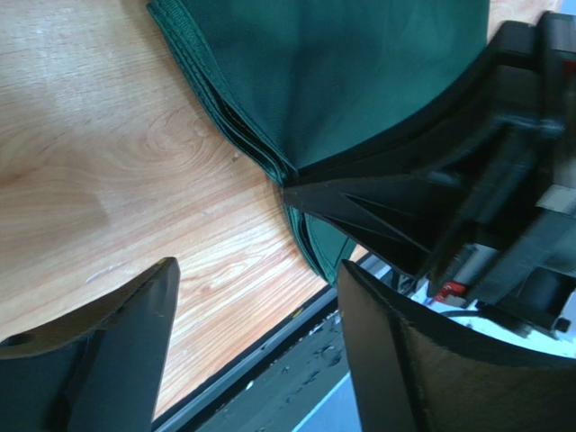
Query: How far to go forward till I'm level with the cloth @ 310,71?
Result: 11.4 centimetres
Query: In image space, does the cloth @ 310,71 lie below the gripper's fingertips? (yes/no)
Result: No
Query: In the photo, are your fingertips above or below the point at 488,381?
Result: Above
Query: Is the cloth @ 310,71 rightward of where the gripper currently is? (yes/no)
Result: Yes
